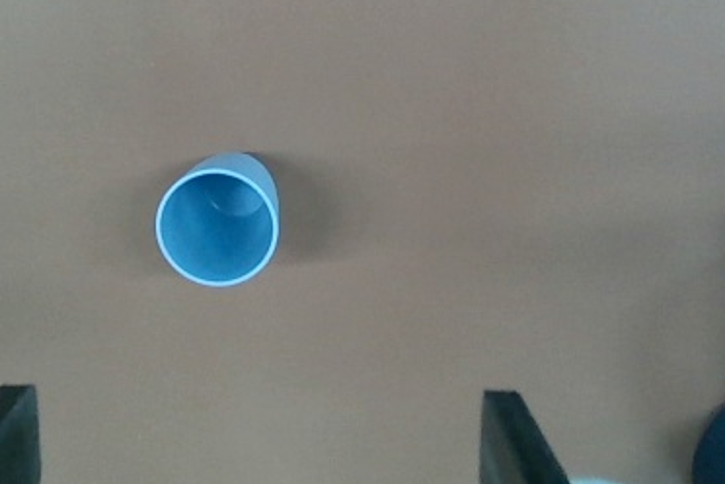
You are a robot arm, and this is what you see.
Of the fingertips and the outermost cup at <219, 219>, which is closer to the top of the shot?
The outermost cup at <219, 219> is nearer the top of the shot than the fingertips.

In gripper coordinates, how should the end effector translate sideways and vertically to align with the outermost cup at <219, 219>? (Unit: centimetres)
Move the gripper 6.0cm left and 5.4cm down.

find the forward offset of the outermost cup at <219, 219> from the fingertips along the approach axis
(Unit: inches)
16.3in in the pointing direction.

